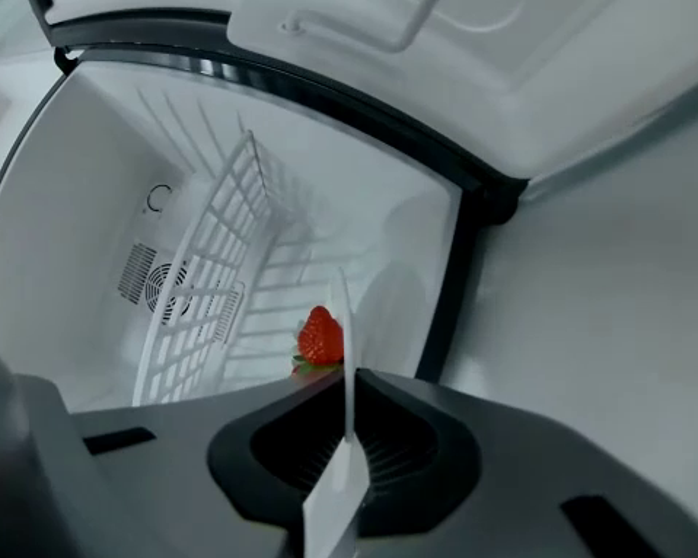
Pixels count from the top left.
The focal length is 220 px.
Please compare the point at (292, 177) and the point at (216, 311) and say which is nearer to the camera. The point at (292, 177).
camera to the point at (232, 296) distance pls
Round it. Around 30 cm.
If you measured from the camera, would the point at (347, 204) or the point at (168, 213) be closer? The point at (347, 204).
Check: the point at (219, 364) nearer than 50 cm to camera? Yes.
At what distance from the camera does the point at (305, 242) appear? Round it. Around 33 cm.
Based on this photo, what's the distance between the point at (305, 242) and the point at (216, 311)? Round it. Around 16 cm.
